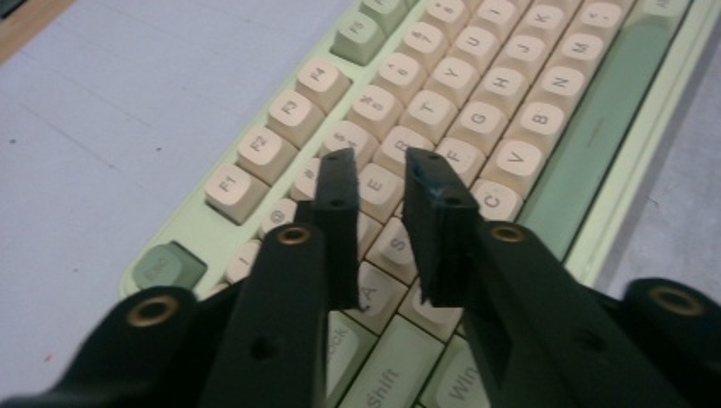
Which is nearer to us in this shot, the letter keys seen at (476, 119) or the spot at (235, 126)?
The letter keys seen at (476, 119).
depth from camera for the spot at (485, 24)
About 15.5 cm.
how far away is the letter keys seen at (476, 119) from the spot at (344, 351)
About 9.3 cm.
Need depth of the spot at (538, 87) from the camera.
About 14.0 cm.
